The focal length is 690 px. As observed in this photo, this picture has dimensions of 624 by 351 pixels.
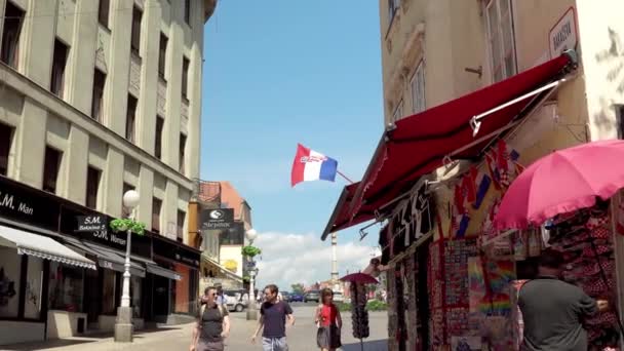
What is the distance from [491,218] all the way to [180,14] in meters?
25.9

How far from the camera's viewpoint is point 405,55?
535 inches

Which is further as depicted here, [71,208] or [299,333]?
[299,333]

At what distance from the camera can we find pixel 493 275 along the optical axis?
8203 mm

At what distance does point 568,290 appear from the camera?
4.82 m

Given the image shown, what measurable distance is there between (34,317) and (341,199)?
11868 mm

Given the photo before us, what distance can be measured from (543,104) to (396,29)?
9089mm

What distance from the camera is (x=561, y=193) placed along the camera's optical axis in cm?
475

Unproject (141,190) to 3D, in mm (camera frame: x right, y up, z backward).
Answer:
(-6406, -558, -25812)

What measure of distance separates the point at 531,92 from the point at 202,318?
597cm

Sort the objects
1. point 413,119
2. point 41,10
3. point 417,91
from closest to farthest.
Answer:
point 413,119 → point 417,91 → point 41,10

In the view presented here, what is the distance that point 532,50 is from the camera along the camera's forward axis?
721 cm

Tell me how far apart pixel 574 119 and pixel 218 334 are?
6.05 metres

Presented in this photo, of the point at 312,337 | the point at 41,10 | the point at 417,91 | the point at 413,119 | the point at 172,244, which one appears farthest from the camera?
the point at 172,244

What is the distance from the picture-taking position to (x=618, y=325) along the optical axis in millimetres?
5520

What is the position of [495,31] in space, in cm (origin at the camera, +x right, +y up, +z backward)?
(238, 187, -895)

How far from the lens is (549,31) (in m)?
6.76

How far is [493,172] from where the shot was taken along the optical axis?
7766mm

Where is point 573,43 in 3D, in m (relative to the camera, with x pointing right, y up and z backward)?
(2.33, 1.18, -6.15)

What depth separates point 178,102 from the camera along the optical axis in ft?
98.5

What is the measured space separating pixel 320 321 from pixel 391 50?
6.46 m

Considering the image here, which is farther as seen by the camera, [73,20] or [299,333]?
[299,333]

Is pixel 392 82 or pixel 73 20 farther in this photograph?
pixel 73 20
